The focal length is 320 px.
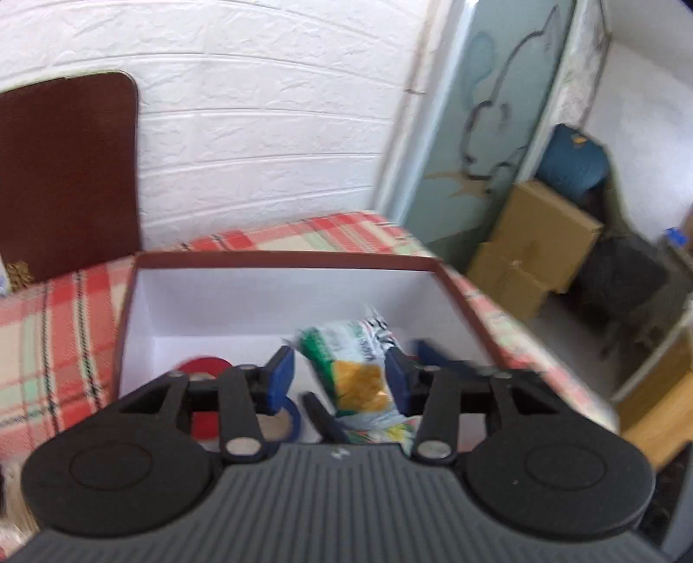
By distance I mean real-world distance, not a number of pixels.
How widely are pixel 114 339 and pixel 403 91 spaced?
1.967 feet

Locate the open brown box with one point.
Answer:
(286,259)

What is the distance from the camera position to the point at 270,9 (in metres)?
0.292

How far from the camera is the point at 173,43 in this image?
252 millimetres

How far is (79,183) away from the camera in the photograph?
0.257 meters

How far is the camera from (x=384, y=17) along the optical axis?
393 mm

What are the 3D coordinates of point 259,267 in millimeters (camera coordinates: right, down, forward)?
(-63, -10, 252)

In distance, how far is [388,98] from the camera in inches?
20.39

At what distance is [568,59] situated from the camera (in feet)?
2.661

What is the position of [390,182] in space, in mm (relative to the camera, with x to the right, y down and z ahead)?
(109, -201, 645)

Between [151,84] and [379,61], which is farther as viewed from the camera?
[379,61]

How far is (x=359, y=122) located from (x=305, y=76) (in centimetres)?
14.9

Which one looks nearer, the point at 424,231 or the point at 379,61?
the point at 379,61

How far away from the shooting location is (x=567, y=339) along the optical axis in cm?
128.9

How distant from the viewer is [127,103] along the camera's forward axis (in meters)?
0.249

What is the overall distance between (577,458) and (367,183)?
2.059 feet

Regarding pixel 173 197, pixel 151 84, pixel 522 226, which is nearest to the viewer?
pixel 151 84

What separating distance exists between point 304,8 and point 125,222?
1.182 feet
